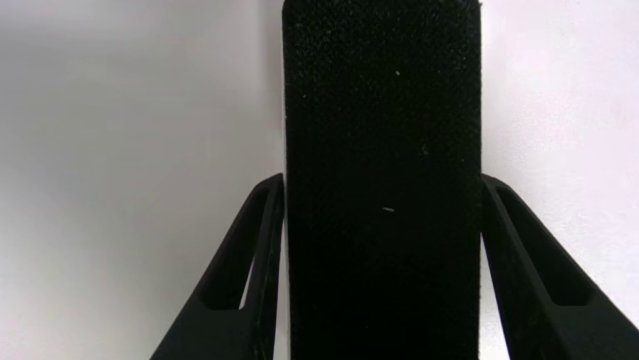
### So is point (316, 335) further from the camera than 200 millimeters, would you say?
No.

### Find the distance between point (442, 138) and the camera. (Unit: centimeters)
9.9 centimeters.

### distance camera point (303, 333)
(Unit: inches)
4.1 inches.

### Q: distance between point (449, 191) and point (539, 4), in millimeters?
91 millimeters.

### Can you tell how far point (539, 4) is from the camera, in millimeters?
141 millimeters.

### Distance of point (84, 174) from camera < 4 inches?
No.

